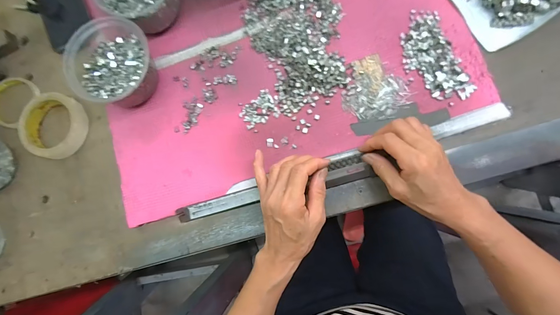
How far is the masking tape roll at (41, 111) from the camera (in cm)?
40.9
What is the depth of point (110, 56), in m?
0.34
